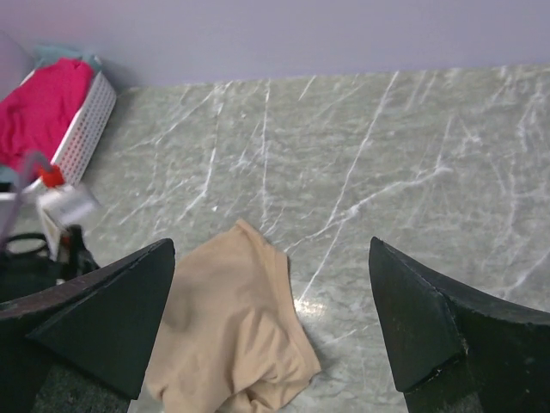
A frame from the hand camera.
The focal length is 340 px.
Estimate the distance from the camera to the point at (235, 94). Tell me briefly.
About 682 mm from the camera.

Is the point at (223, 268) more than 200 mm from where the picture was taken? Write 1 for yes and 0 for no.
1

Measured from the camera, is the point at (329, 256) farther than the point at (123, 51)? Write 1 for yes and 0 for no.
0

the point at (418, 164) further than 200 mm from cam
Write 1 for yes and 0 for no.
1

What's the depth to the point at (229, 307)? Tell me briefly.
427 mm or so.

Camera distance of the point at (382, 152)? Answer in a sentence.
Its depth is about 530 mm.

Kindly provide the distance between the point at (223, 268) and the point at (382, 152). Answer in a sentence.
I'd say 307 mm.

